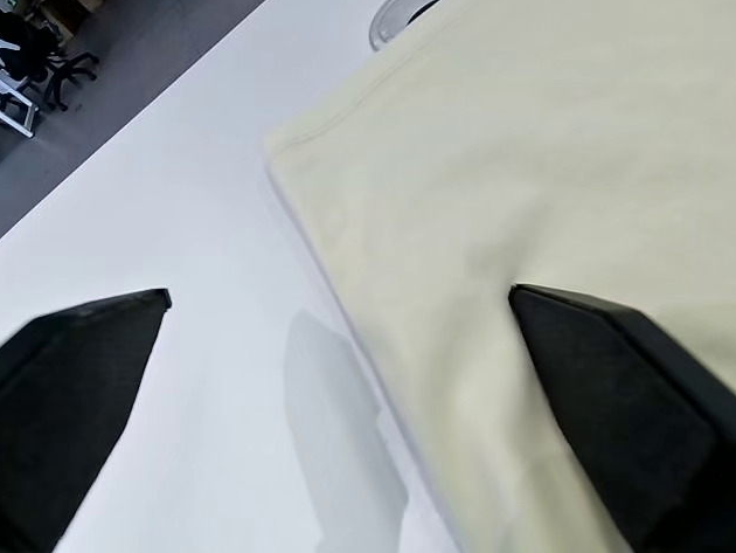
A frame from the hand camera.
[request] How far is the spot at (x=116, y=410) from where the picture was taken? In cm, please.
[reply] 7.5 cm
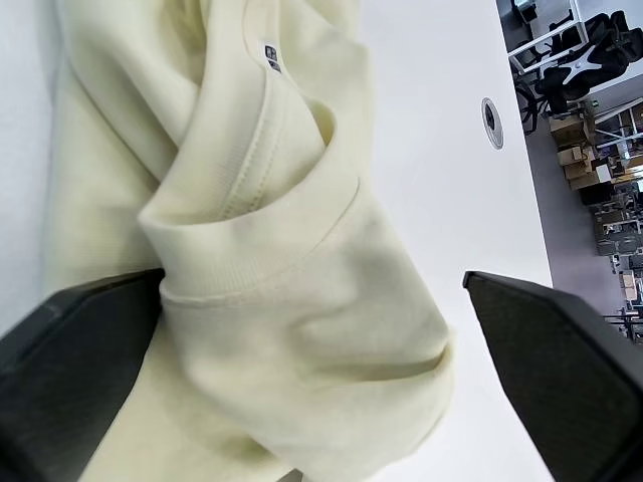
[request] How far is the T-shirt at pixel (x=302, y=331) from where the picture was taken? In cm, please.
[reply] 9.3 cm
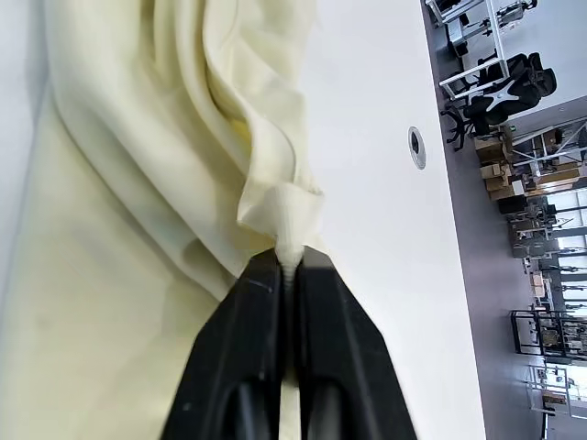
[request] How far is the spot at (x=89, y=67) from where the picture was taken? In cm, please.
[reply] 9.9 cm
